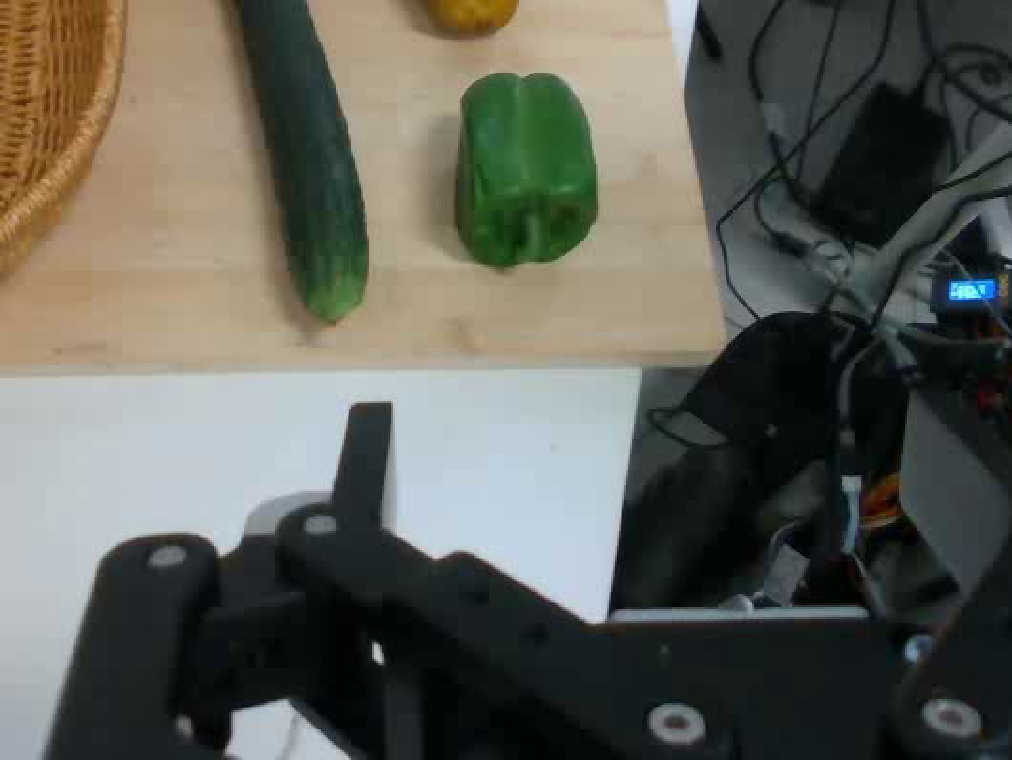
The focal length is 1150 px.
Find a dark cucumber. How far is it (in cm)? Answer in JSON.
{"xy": [295, 86], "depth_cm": 55.4}
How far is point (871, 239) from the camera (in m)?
1.570
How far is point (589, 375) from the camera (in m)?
0.557
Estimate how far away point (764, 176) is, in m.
1.614
